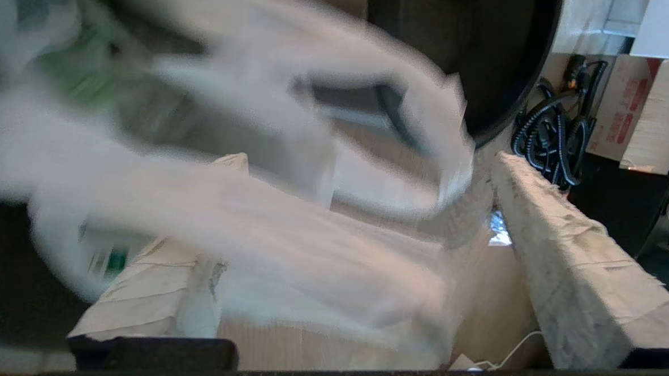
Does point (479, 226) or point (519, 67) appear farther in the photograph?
point (479, 226)

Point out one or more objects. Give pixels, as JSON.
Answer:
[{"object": "trash bag", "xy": [272, 230]}]

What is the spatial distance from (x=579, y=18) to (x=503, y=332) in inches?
42.29

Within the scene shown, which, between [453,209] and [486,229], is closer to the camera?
[453,209]

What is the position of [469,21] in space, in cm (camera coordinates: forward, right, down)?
(33.6, 12.6, -15.6)

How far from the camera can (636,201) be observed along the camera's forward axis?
3.403 ft

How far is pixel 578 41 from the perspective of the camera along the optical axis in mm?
927

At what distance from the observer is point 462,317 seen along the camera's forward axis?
1.130m

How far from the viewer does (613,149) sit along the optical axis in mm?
1055

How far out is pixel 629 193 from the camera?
1047 millimetres

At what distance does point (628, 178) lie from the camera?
104.3 cm

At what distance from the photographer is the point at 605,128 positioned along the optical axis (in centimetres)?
106.3

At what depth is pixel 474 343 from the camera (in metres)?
1.243

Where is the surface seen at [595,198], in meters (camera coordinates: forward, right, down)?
(1.128, 0.822, 0.032)

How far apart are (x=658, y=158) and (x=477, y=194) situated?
1.743 feet

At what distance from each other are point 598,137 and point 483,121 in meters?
1.036

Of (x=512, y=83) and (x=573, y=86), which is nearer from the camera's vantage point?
(x=512, y=83)

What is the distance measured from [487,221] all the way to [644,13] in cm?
62.8
